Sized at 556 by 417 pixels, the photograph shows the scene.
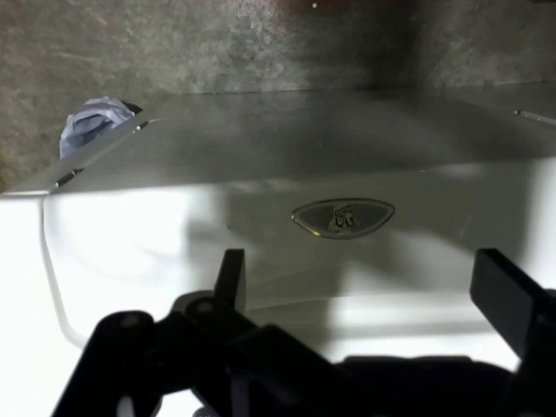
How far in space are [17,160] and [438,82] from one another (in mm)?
1239

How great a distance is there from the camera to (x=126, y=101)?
1.195 metres

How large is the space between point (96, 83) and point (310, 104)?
640 mm

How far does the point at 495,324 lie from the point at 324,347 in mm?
270

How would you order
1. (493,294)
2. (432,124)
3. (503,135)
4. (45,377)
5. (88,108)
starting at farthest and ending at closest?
1. (88,108)
2. (432,124)
3. (503,135)
4. (45,377)
5. (493,294)

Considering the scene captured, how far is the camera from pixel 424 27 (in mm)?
1161

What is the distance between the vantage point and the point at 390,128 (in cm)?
59.3

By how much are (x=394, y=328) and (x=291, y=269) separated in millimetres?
112

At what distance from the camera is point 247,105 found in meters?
0.929

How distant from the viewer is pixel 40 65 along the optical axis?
3.772 feet

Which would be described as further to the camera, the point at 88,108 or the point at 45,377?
the point at 88,108

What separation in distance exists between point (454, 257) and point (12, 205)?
0.421 m

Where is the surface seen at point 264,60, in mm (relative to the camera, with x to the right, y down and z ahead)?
(-36, -406, 1170)

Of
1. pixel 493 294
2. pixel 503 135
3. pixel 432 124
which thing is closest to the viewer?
pixel 493 294

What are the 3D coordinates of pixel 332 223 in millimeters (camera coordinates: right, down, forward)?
(52, 15, 400)

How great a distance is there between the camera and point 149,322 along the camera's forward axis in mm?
109

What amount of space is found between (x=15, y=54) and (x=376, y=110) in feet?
3.216

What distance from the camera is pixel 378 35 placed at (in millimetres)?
1161

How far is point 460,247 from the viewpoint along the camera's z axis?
0.398m

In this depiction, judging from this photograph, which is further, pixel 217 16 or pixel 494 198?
pixel 217 16

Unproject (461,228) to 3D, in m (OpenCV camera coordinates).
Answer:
(0.173, 0.019, 0.400)

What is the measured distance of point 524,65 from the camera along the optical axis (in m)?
1.223
